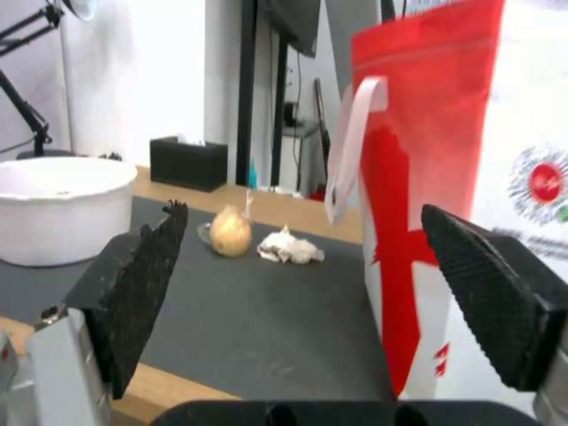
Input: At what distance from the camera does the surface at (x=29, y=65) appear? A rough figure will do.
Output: 99 cm.
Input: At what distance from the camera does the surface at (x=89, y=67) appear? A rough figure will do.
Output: 100 cm.
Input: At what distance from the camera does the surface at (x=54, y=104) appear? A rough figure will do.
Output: 101 cm.
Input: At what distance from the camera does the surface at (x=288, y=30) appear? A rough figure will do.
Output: 111 cm.
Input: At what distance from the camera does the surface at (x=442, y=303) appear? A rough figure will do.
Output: 23 cm.
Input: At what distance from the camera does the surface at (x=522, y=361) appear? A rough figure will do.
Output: 7 cm.
